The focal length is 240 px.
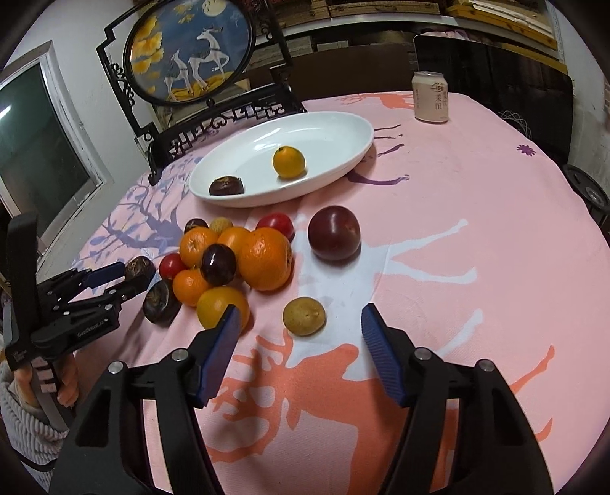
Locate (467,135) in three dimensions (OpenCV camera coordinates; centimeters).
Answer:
(25.5, -17.5, 26.5)

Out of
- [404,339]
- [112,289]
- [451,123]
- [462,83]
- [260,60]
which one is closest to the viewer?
[404,339]

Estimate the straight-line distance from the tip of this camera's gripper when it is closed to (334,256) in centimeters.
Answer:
5.2

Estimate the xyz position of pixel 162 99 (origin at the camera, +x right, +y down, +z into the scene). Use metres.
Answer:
(-0.315, -0.339, 0.383)

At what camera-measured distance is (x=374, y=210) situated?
8.14 inches

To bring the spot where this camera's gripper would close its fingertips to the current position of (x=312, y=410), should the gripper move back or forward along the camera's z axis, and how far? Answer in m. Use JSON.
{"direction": "back", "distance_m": 0.020}

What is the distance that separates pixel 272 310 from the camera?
0.164 metres

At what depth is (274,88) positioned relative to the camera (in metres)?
0.437

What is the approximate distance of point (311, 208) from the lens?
0.228 meters

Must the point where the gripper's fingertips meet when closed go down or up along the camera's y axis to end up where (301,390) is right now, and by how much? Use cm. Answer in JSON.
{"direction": "down", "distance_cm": 4.6}

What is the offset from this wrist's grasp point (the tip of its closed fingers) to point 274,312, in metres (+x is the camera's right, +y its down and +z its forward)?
(-0.021, 0.009, 0.033)

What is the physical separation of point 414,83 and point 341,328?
39.6 centimetres

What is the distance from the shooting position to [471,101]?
0.374 meters

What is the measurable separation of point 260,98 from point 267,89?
0.026 metres

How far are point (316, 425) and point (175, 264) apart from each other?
0.581 ft

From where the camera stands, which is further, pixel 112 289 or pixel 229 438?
pixel 112 289

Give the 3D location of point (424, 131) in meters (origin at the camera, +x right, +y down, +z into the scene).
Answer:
(0.193, -0.185, 0.298)

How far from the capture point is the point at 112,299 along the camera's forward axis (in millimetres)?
148

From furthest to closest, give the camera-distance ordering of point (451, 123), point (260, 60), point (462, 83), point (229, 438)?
point (260, 60)
point (462, 83)
point (451, 123)
point (229, 438)

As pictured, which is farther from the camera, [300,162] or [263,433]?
[300,162]

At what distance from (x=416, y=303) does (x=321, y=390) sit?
81 millimetres

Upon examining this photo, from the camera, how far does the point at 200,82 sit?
38.7 centimetres

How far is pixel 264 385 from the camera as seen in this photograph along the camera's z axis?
4.99 inches

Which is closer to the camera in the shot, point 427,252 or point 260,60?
point 427,252

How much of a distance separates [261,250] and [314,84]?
115.2 cm

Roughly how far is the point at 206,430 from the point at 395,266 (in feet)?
0.569

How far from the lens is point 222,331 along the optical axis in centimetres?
9.1
